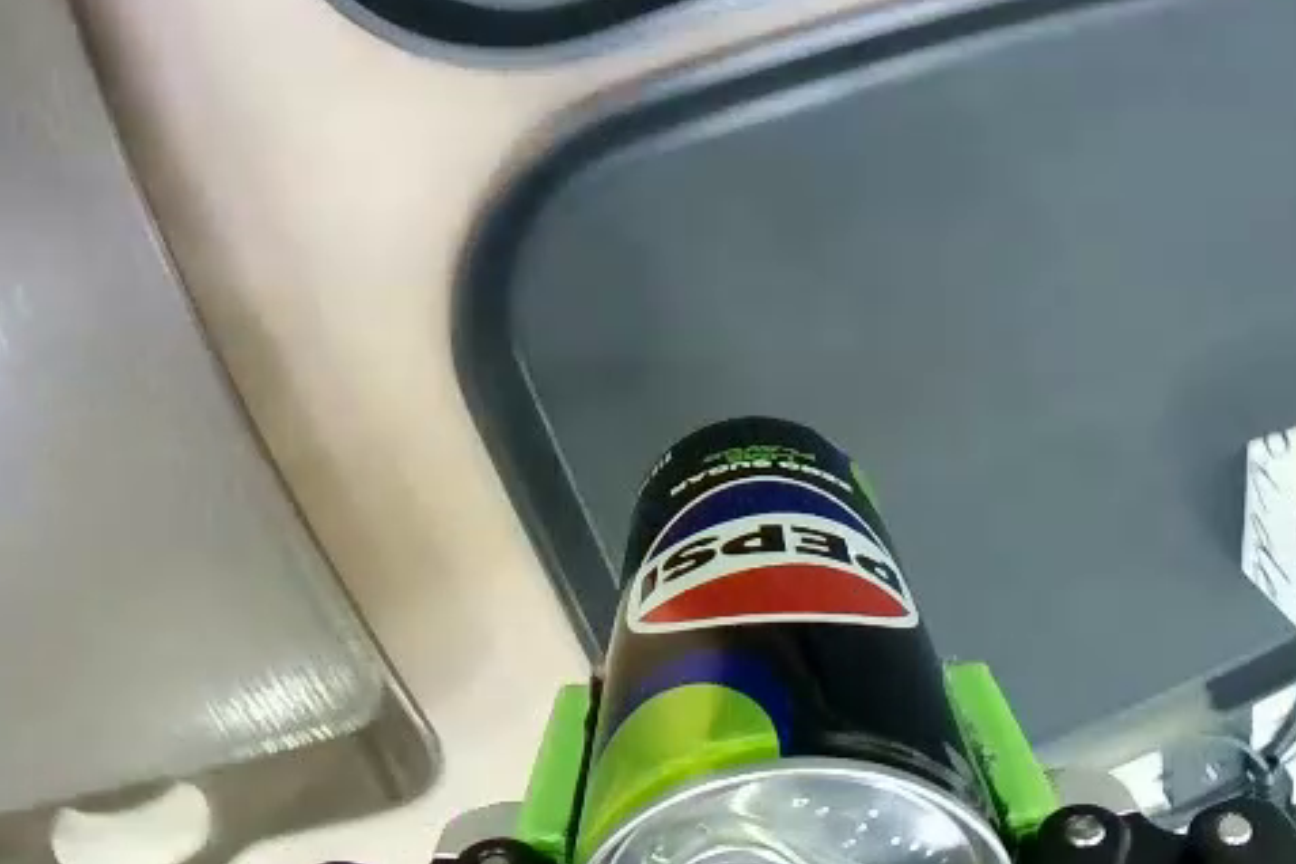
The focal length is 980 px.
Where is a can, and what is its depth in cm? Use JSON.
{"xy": [792, 862], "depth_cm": 10.2}
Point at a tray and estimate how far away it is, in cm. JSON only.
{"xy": [1044, 237], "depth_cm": 25.1}
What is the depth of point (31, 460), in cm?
23.1
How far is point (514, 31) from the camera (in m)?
0.21
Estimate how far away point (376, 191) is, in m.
0.22
